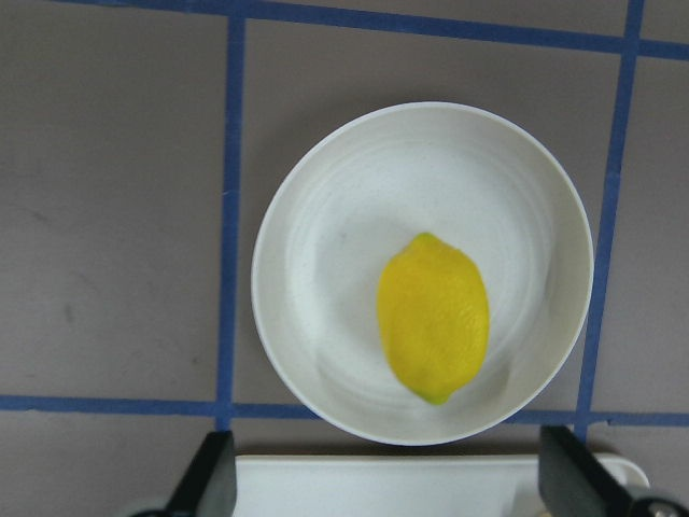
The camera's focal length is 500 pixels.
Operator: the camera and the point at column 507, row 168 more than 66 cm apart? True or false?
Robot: false
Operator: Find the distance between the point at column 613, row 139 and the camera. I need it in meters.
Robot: I'd estimate 0.31 m.
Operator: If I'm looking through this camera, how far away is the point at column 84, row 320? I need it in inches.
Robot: 12 in, roughly.
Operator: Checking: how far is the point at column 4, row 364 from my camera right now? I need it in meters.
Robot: Depth: 0.30 m.
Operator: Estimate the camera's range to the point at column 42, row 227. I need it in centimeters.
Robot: Around 29 cm.
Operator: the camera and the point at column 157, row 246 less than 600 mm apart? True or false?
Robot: true
